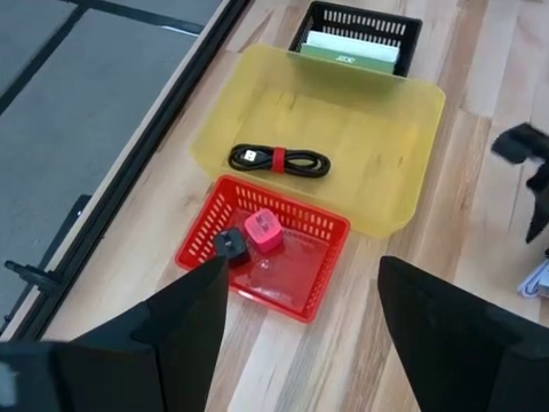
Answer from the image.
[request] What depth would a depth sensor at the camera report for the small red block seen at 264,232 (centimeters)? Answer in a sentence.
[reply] It's 39.9 cm away.
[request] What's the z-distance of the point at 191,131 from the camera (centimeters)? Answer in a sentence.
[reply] I'd say 51.5 cm.
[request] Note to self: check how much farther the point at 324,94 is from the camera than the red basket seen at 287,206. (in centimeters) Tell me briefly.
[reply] Close to 11.2 cm.
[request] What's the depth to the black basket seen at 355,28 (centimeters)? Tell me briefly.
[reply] 53.1 cm.
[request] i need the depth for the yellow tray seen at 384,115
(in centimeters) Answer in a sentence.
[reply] The depth is 49.9 cm.
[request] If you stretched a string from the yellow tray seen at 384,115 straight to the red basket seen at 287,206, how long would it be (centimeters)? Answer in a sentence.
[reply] My estimate is 20.5 cm.
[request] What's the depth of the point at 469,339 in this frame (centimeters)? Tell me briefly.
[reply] Somewhere near 6.6 cm.
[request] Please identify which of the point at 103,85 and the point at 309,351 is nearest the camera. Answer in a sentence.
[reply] The closer one is the point at 309,351.
